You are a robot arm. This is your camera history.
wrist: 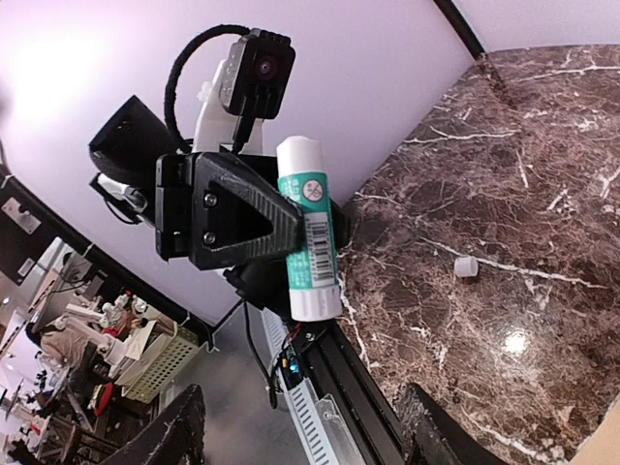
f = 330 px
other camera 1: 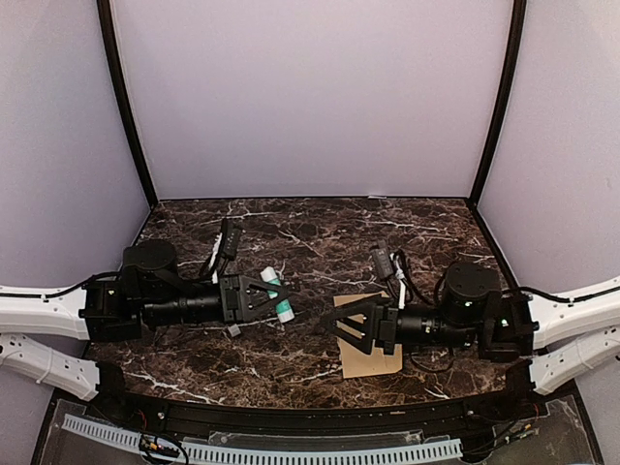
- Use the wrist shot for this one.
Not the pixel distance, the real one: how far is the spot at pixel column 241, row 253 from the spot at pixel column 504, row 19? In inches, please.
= 32.0
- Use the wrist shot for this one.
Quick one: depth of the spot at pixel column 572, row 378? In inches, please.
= 8.0
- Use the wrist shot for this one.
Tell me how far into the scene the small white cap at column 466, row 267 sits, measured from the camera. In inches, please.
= 14.1
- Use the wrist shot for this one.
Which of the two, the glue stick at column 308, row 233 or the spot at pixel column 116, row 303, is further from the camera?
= spot at pixel column 116, row 303
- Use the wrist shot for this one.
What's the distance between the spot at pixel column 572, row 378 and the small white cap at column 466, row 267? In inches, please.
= 7.2
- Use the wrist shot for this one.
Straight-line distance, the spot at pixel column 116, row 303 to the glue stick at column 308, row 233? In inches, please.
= 46.4
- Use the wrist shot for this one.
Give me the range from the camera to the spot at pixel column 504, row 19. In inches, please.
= 21.9
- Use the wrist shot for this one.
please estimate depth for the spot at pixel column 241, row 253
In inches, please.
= 6.2
